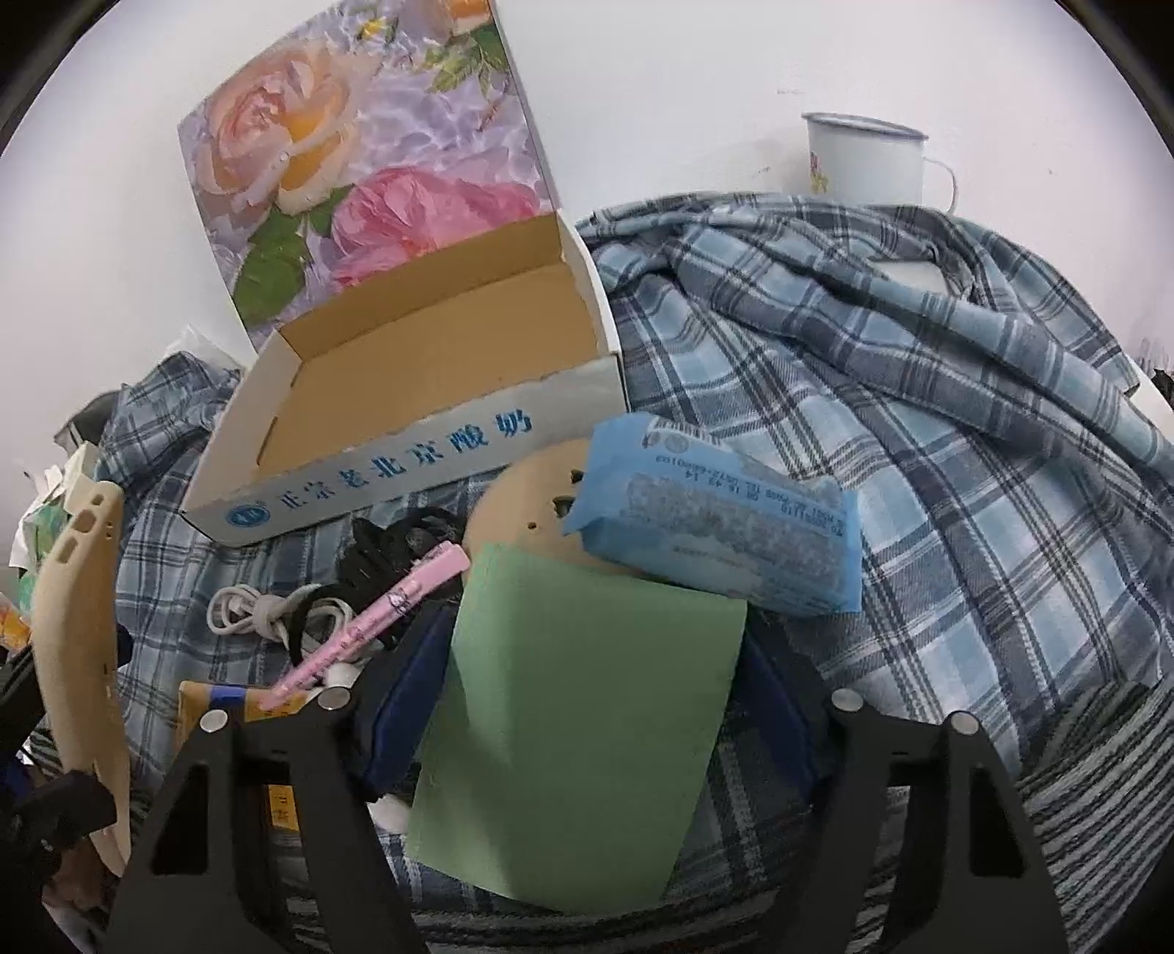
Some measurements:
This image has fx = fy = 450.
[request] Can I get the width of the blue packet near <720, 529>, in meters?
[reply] Approximately 0.037 m.
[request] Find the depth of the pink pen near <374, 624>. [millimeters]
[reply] That's 121 mm.
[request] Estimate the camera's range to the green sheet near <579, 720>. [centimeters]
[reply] 9.7 cm from the camera.
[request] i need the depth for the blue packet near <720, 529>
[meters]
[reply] Looks like 0.106 m.
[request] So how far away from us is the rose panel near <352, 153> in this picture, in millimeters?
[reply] That's 228 mm.
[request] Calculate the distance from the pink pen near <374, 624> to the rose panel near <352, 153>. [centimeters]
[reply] It's about 32.5 cm.
